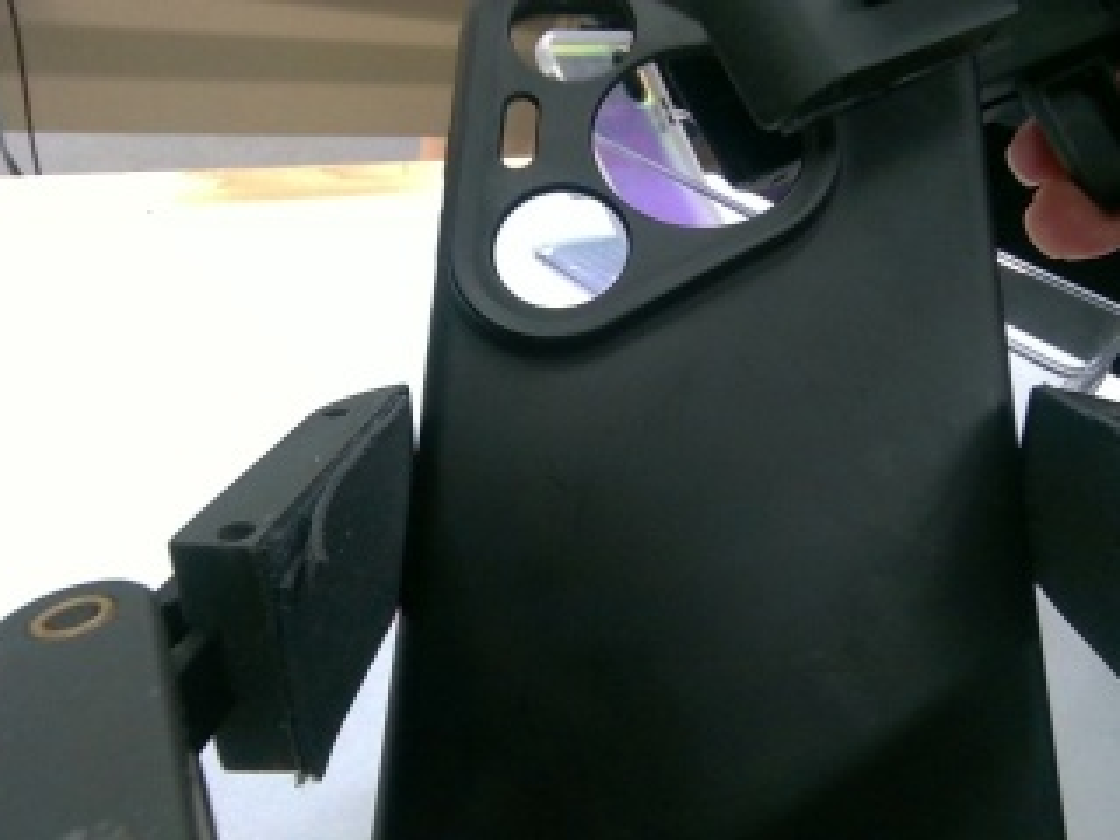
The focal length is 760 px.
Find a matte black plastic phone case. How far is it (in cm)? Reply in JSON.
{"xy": [715, 656], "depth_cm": 8.1}
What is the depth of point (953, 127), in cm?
10.3
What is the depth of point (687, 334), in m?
0.093
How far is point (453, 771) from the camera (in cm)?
8.0
